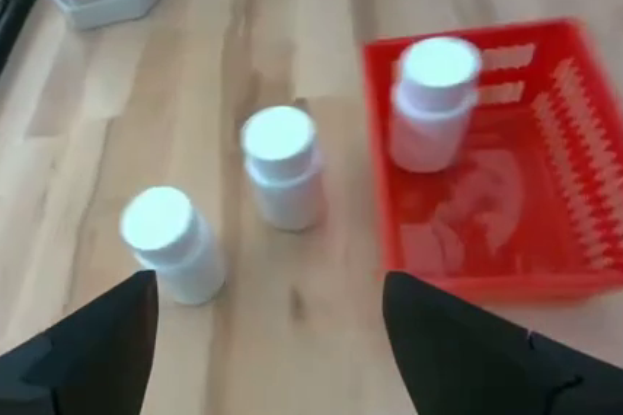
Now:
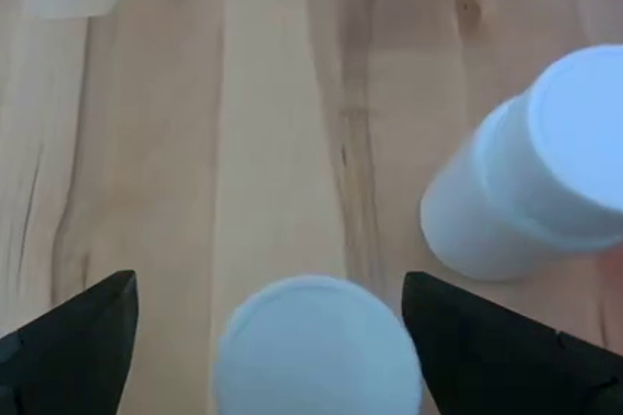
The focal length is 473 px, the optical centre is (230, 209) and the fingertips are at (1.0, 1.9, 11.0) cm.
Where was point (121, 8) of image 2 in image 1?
[127, 113]
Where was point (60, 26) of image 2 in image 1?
[95, 123]
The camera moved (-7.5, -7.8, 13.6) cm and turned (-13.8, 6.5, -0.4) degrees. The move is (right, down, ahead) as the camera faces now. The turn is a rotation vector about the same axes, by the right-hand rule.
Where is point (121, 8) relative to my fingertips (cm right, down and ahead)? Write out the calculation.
In image 1: (127, 113)
Lens distortion: small
Corrected for the turn = (127, 113) rotated by (13.8, -6.5, 0.4) degrees = (58, -21)
Shift in x = 58 - 121 = -63 px
Pixels from centre = 58 - 230 = -172 px
Depth = (focal length * move right - pixels from centre * move ahead) / shift = (473 * (-7.5) - (-172) * 13.6) / (-63) = (-3547.5 - (-2339.2)) / (-63) = -1208.3 / (-63) = 19.2 cm
Right of the camera = (x - centre x) * depth / focal length = (121 - 230) * 19.2 / 473 = -4.4 cm
Down from the camera = (y - centre y) * depth / focal length = (8 - 209) * 19.2 / 473 = -8.2 cm
From the fingertips = (right, down, depth) - fingertips = (-4.4, -8.2, 19.2) - (1.0, 1.9, 11.0) = (-5.4, -10.1, 8.2) cm
Between the fingers? no
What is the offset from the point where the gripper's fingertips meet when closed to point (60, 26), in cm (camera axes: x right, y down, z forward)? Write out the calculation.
In image 1: (95, 123)
Lens distortion: small
Corrected for the turn = (95, 123) rotated by (13.8, -6.5, 0.4) degrees = (22, -11)
Shift in x = 22 - 60 = -38 px
Pixels from centre = 22 - 230 = -208 px
Depth = (focal length * move right - pixels from centre * move ahead) / shift = (473 * (-7.5) - (-208) * 13.6) / (-38) = (-3547.5 - (-2828.8)) / (-38) = -718.7 / (-38) = 18.9 cm
Right of the camera = (x - centre x) * depth / focal length = (60 - 230) * 18.9 / 473 = -6.8 cm
Down from the camera = (y - centre y) * depth / focal length = (26 - 209) * 18.9 / 473 = -7.3 cm
From the fingertips = (right, down, depth) - fingertips = (-6.8, -7.3, 18.9) - (1.0, 1.9, 11.0) = (-7.8, -9.2, 7.9) cm
Between the fingers? no
